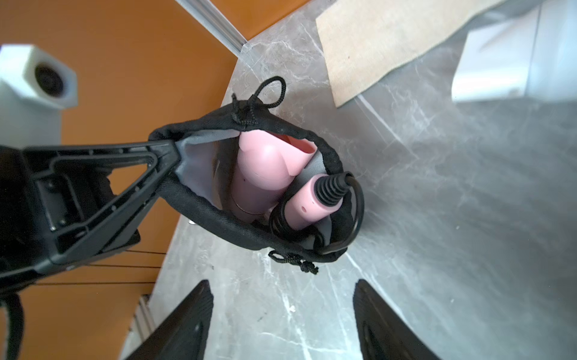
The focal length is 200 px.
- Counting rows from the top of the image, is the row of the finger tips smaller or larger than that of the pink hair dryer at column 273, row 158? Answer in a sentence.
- The row number is larger for the finger tips.
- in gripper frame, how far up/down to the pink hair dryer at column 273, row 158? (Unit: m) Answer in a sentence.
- In the gripper frame, the vertical correction needed to align with the pink hair dryer at column 273, row 158 is 0.030 meters up.
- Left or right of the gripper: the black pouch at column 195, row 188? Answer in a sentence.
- To grasp the black pouch at column 195, row 188, the jaws have to slide left.
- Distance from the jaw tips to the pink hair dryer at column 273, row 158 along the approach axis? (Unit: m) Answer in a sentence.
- The forward offset of the pink hair dryer at column 273, row 158 from the gripper's fingertips along the approach axis is 0.083 meters.
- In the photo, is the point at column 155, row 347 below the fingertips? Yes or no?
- Yes.
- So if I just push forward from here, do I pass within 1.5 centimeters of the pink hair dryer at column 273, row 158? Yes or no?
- no
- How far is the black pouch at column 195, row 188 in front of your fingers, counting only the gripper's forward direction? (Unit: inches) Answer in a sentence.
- Looking down the gripper's axis, the fingertips are behind the black pouch at column 195, row 188 by 2.5 inches.
